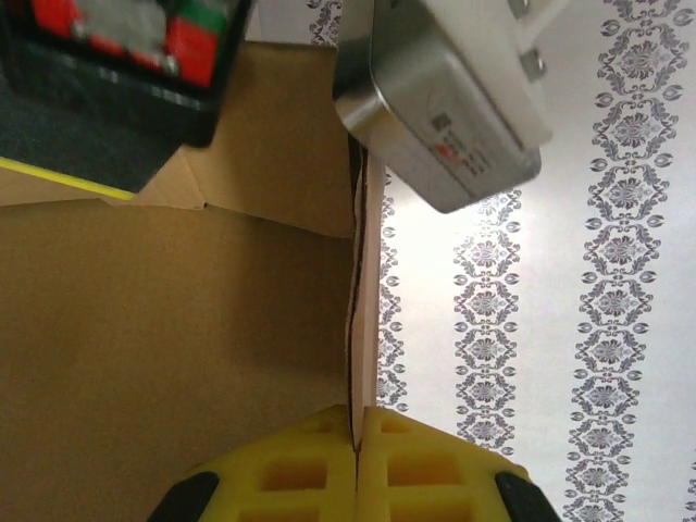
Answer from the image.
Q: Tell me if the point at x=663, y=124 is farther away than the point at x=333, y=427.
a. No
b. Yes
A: b. Yes
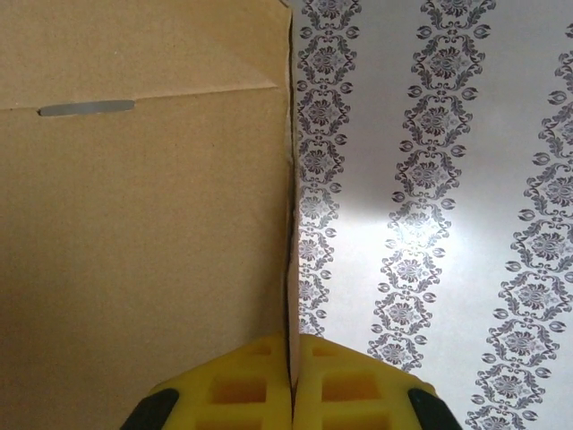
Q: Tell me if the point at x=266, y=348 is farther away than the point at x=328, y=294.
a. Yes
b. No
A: b. No
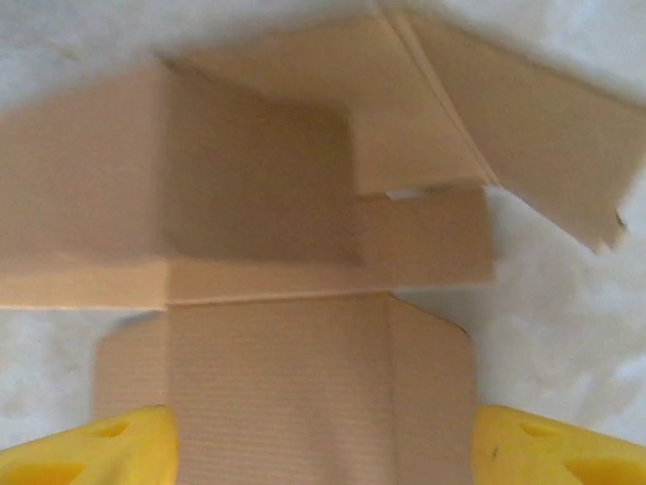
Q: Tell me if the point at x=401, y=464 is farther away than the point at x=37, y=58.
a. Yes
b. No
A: b. No
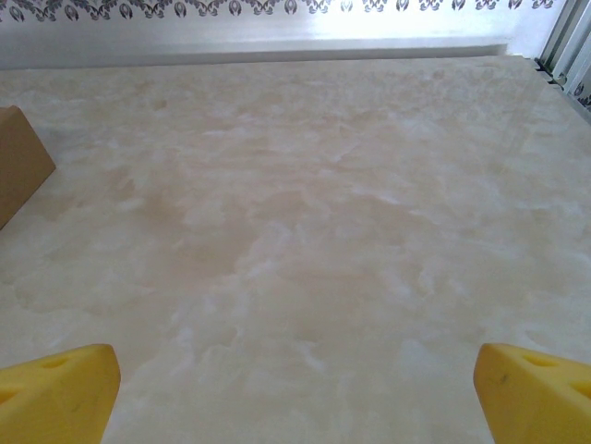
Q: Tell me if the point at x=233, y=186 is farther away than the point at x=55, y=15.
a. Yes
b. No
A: b. No
